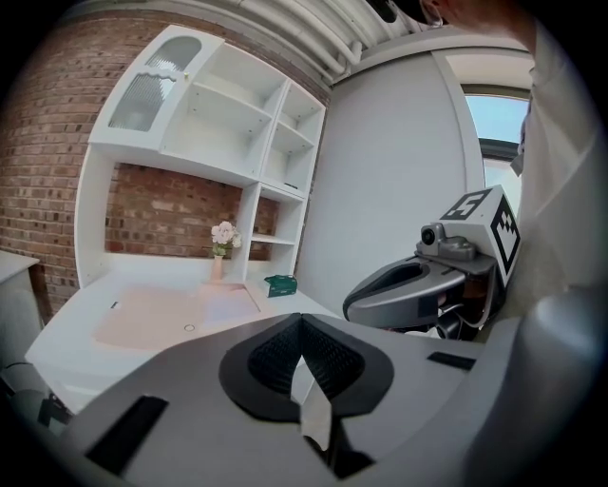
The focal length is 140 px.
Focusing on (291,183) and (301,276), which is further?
(301,276)

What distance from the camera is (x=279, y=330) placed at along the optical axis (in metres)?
0.080

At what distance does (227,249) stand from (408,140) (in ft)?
4.335

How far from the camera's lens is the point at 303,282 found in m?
1.214

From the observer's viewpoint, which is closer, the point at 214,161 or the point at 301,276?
the point at 214,161

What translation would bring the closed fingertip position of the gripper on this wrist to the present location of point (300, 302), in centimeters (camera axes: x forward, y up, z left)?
(53.0, -22.8, 1.1)

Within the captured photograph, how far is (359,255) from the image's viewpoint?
87.2 cm

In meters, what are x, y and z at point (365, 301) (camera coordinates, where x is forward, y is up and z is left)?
(0.107, -0.048, -0.052)

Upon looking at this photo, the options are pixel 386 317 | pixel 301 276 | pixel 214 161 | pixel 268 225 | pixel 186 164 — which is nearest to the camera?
pixel 386 317

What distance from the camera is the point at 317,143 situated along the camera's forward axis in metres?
0.754

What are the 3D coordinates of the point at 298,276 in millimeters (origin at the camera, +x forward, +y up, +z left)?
(1263, -301, 22)

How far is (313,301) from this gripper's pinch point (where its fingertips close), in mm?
615

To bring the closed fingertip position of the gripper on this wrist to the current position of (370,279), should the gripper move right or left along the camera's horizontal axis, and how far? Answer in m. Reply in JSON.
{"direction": "right", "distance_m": 0.069}

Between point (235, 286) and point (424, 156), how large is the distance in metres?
1.194

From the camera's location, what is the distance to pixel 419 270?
12.4cm

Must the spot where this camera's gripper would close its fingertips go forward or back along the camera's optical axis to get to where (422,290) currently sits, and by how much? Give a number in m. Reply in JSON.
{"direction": "back", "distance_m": 0.024}

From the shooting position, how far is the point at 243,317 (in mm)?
375

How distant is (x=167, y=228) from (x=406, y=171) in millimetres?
1360

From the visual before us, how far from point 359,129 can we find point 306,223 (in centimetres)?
88.4

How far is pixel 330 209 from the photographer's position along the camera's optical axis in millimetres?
1066

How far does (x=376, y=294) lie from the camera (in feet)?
0.357

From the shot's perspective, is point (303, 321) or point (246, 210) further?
point (246, 210)

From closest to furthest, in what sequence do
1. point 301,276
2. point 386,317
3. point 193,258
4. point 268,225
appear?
point 386,317 < point 193,258 < point 268,225 < point 301,276

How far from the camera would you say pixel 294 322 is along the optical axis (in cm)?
9.6

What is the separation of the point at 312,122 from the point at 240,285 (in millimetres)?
1050

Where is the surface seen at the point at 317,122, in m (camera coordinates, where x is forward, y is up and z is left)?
(0.739, 0.755, -0.103)

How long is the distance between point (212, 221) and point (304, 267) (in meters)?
0.793
